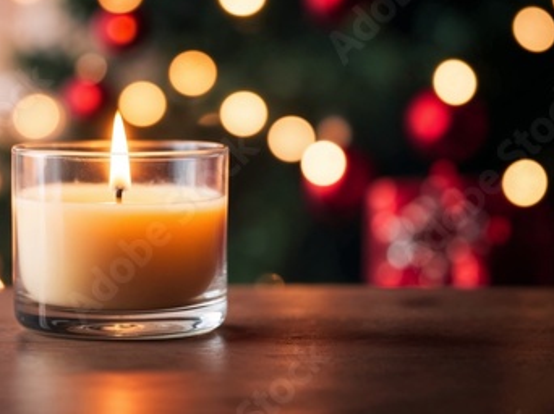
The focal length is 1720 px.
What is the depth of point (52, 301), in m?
0.62
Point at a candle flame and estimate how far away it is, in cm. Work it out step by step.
Pixel: (119, 157)
Opposite edges: (119, 112), (120, 191)
Apparent size = √((120 - 119)² + (191 - 112)²) = 79 px
Real size ≈ 2.8 cm
Distance = focal length · real size / apparent size = 1720 · 2.8 / 79 = 61.0 cm
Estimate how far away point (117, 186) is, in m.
0.62
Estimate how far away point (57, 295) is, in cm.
62.1
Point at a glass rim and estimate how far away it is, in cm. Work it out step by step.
Pixel: (132, 149)
Opposite edges: (12, 149), (227, 149)
Apparent size = 227 - 12 = 215 px
Real size ≈ 8.3 cm
Distance = focal length · real size / apparent size = 1720 · 8.3 / 215 = 66.4 cm
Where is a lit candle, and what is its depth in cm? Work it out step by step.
Pixel: (122, 225)
Opposite edges: (15, 233), (225, 219)
Apparent size = √((225 - 15)² + (233 - 219)²) = 210 px
Real size ≈ 7.6 cm
Distance = focal length · real size / apparent size = 1720 · 7.6 / 210 = 62.2 cm
